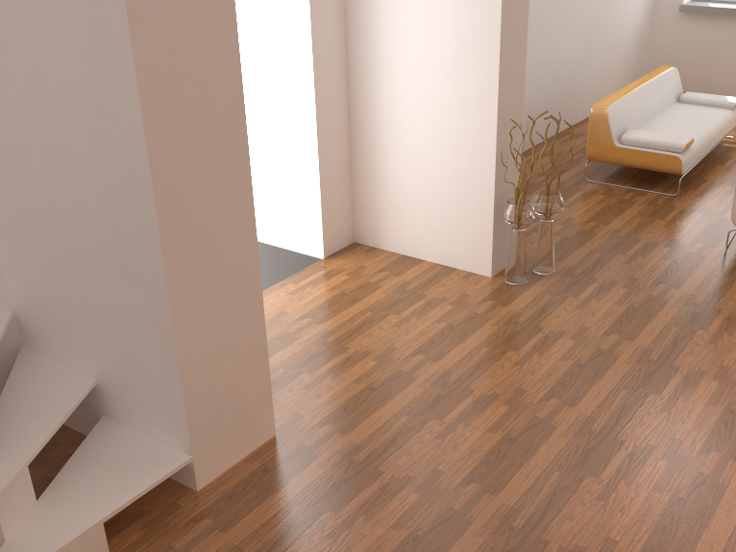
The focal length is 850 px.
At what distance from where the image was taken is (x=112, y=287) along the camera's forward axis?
348 centimetres

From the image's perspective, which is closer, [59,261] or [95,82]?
[95,82]

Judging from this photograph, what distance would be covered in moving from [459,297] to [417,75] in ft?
4.63

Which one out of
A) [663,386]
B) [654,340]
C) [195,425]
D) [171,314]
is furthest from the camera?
[654,340]

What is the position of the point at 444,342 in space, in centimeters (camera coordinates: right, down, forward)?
(43, 37, 479)

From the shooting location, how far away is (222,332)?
11.7ft

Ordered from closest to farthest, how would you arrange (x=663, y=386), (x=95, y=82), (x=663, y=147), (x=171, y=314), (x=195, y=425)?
(x=95, y=82) → (x=171, y=314) → (x=195, y=425) → (x=663, y=386) → (x=663, y=147)

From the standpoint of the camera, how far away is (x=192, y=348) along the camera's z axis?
3448mm

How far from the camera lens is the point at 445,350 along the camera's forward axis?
15.4 feet

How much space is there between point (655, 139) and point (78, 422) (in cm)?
497

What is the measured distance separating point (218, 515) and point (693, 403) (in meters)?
2.34

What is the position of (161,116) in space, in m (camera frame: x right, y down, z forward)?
(-0.73, -0.56, 3.06)

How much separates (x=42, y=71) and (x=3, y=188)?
0.70 metres

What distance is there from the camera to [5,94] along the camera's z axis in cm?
344

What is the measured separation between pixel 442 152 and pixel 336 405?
1.97 metres

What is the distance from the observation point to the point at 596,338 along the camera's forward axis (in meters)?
4.77

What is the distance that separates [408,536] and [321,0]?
337 cm

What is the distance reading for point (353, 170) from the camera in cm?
593

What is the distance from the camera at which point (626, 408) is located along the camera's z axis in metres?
4.13

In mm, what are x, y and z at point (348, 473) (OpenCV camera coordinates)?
(-86, 873, 3741)

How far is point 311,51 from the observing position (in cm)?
533

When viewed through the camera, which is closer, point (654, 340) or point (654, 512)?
point (654, 512)
